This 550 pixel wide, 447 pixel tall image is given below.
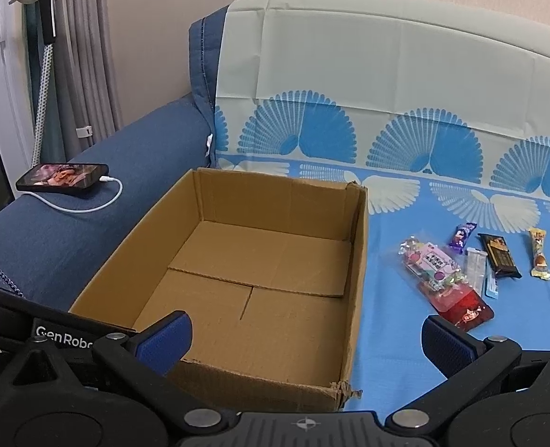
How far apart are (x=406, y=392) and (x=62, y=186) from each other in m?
0.542

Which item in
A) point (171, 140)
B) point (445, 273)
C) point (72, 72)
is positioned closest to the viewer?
point (445, 273)

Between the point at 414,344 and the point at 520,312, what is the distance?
194 mm

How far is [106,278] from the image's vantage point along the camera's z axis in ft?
1.222

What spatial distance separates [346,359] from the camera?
0.282m

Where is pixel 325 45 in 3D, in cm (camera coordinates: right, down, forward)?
(10.3, -39.1, 70.1)

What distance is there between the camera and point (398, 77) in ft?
2.258

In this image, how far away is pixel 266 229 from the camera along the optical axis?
59.8cm

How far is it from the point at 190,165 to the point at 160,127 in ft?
0.349

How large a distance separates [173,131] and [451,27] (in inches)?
25.14

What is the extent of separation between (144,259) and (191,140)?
0.362 metres

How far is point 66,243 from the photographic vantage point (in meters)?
0.413

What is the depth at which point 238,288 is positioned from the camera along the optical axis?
1.591 ft

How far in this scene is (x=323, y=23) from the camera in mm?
683

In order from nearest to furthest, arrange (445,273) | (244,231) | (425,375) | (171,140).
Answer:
(425,375)
(445,273)
(244,231)
(171,140)

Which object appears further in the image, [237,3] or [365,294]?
[237,3]

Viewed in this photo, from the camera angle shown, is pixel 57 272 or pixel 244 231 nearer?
pixel 57 272

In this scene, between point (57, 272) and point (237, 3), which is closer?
point (57, 272)

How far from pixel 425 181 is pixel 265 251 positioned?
428mm

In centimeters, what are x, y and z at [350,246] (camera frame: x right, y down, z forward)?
(11.9, 3.6, 55.2)

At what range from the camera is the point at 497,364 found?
68 mm

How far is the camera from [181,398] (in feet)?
0.211

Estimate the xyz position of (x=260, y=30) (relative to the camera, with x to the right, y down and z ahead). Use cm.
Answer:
(-4.2, -43.9, 72.1)
